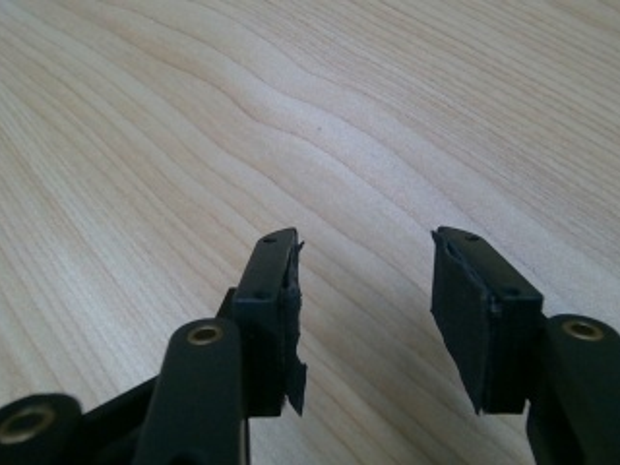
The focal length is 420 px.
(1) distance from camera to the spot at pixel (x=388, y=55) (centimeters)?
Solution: About 15.4 centimeters.
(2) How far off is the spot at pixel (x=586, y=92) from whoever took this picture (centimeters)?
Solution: About 13.6 centimeters from the camera.
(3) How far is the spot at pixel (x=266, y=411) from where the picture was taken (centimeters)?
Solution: Roughly 7.4 centimeters.
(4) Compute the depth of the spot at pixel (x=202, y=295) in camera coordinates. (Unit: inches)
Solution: Approximately 5.1 inches.
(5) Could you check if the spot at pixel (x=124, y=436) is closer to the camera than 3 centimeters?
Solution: No.
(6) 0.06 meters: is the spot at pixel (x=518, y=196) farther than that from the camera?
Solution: Yes.
